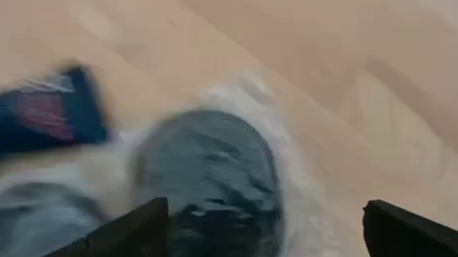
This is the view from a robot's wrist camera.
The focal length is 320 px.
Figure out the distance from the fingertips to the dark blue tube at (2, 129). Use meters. 0.121 m
